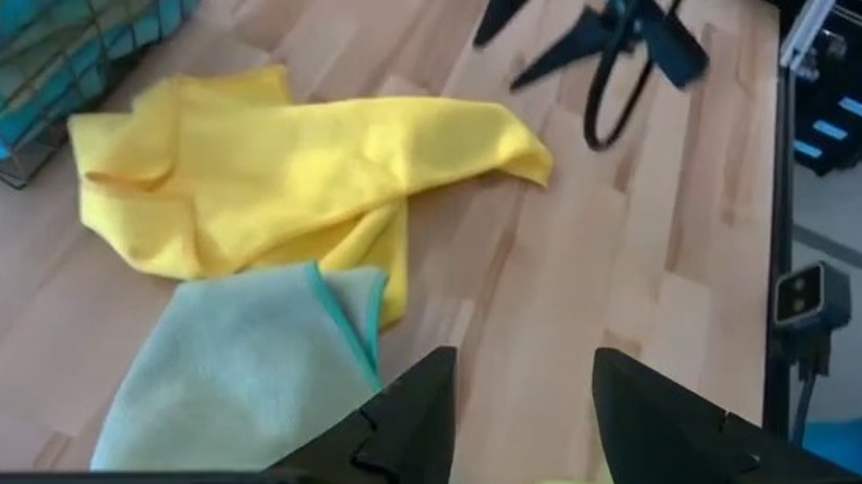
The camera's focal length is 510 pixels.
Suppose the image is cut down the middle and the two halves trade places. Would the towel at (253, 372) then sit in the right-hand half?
yes
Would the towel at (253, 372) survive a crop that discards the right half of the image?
yes
